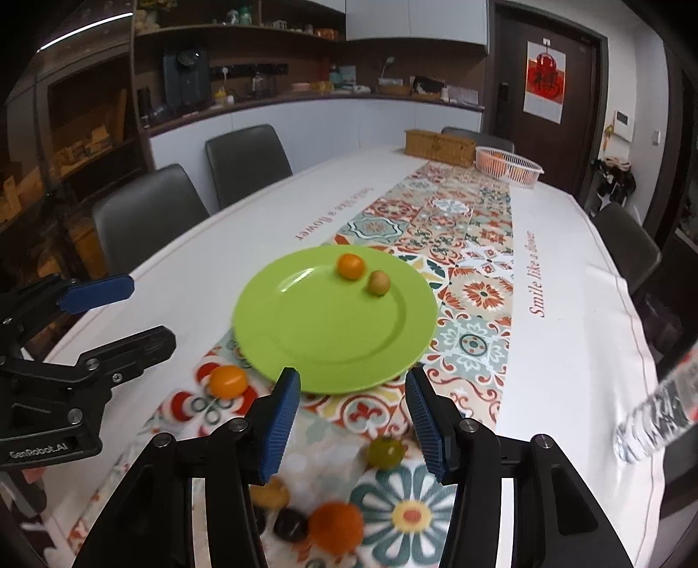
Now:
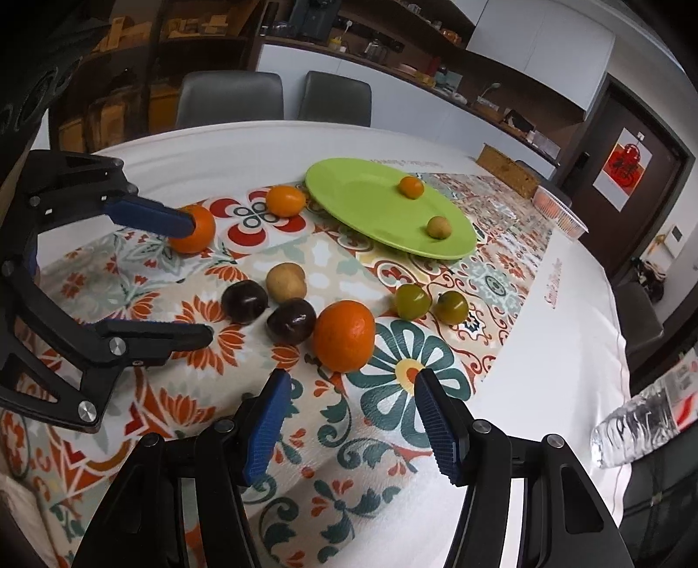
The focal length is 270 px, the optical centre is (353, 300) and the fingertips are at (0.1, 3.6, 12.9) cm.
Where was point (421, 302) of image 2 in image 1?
[394, 452]
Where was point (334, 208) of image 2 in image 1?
[275, 359]
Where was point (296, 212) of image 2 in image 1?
[244, 386]
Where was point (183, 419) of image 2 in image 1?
out of view
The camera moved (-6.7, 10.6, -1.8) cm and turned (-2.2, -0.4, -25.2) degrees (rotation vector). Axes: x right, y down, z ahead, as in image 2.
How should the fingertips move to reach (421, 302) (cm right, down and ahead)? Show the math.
In image 1: (394, 452)
Lens distortion: too large to triangulate
Estimated depth ≈ 18.9 cm
Right of the camera = (x - centre x) * depth / focal length = (421 - 353) * 18.9 / 270 = 4.8 cm
Down from the camera = (y - centre y) * depth / focal length = (302 - 300) * 18.9 / 270 = 0.1 cm
From the fingertips = (right, down, depth) - fingertips = (4.8, 0.1, 18.9) - (0.1, 3.6, 12.9) = (4.7, -3.5, 6.0) cm
Between the fingers? no
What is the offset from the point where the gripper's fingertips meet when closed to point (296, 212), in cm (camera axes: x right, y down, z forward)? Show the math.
In image 1: (244, 386)
Lens distortion: too large to triangulate
Estimated depth ≈ 23.8 cm
Right of the camera ≈ -5.3 cm
Down from the camera ≈ -8.3 cm
From the fingertips = (right, down, depth) - fingertips = (-5.3, -8.3, 23.8) - (0.1, 3.6, 12.9) = (-5.4, -11.9, 10.9) cm
Between the fingers? no
